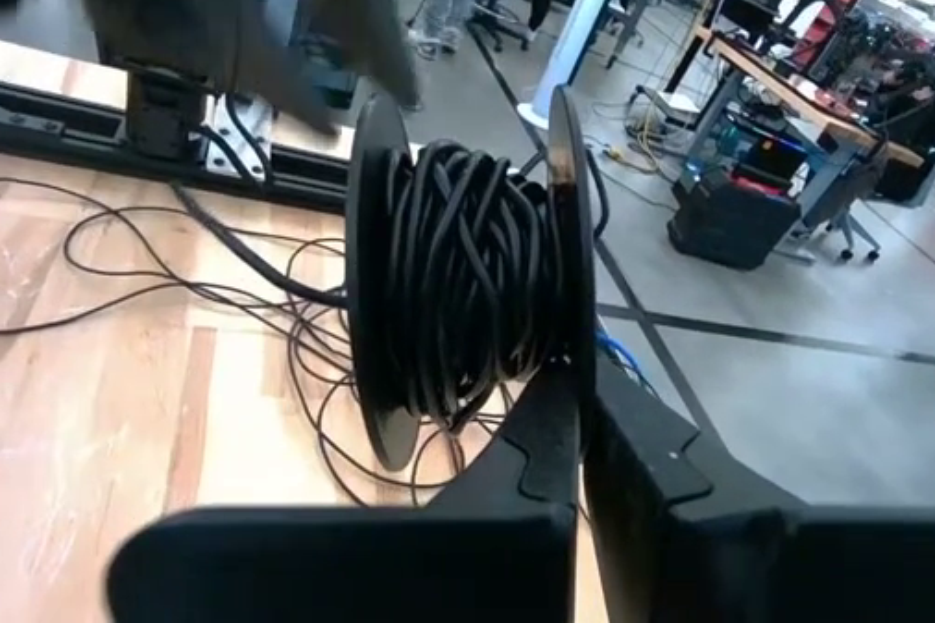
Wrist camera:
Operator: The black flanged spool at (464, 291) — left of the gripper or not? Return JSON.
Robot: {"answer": true}
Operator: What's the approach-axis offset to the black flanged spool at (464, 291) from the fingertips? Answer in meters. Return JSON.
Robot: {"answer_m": 0.012}
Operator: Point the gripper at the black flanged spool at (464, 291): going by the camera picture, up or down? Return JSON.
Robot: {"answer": "up"}
